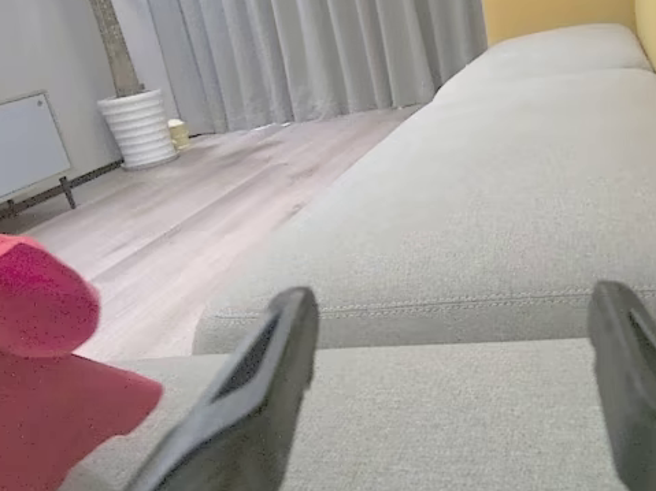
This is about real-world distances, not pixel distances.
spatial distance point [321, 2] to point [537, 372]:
12.2ft
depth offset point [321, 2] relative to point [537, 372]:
11.2ft
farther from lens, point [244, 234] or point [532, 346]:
Point [244, 234]
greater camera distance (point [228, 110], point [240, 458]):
Point [228, 110]
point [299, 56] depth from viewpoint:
13.0ft
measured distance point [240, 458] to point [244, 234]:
6.7ft
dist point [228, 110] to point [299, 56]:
1.9ft
